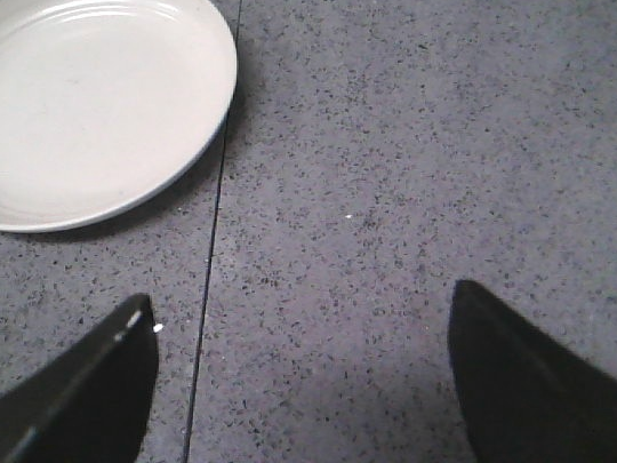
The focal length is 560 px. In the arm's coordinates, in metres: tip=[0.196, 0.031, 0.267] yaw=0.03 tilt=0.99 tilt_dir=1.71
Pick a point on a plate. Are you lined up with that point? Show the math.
Plate: at (87, 82)
Going straight down, the gripper lands at: (369, 452)
Gap right in the picture ≈ -0.158 m
Gap up in the picture ≈ 0.222 m
Picture right, in the arm's axes = (cos(yaw), sin(yaw)) = (cos(0.03), sin(0.03)) = (1.000, 0.030)
Picture up, in the arm's axes = (-sin(yaw), cos(yaw)) = (-0.030, 1.000)
Move = gap right × picture right + gap up × picture up = -0.158 × (1.000, 0.030) + 0.222 × (-0.030, 1.000) = (-0.165, 0.217) m
Goal = tip + move = (0.196, 0.031) + (-0.165, 0.217) = (0.031, 0.248) m
Length of the move = √((-0.165)² + 0.217²) = 0.273 m
Lined up (within 0.02 m)? 0.273 ≥ 0.02, so no
